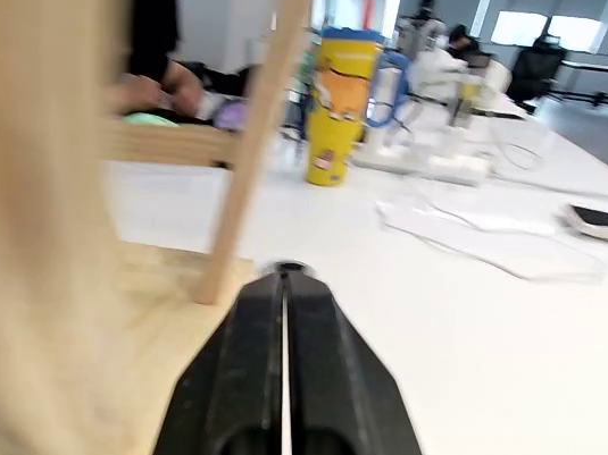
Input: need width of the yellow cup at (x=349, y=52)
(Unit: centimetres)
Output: 7.6 centimetres
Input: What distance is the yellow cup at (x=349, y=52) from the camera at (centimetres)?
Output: 43.5 centimetres
